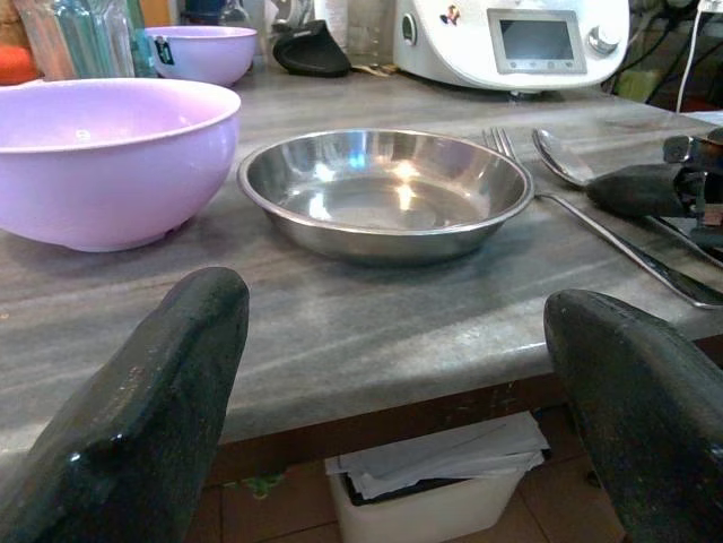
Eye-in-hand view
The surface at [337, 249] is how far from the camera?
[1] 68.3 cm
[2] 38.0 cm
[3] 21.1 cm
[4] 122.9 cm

3

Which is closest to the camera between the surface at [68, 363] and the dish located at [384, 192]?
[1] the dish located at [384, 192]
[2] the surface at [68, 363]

2

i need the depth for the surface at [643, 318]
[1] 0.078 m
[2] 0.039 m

1

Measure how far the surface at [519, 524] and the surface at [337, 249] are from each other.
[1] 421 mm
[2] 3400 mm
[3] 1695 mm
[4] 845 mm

4

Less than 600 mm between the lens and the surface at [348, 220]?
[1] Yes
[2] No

1

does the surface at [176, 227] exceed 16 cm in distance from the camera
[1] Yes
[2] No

1

